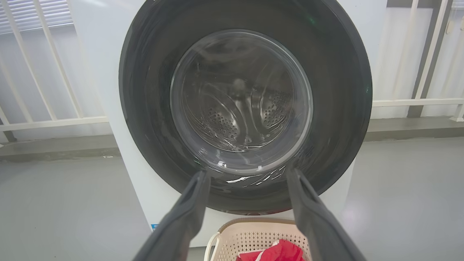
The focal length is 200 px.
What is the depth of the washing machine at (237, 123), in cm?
41.7
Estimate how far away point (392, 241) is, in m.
0.62
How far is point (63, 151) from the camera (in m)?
1.20
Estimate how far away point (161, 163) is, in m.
0.46
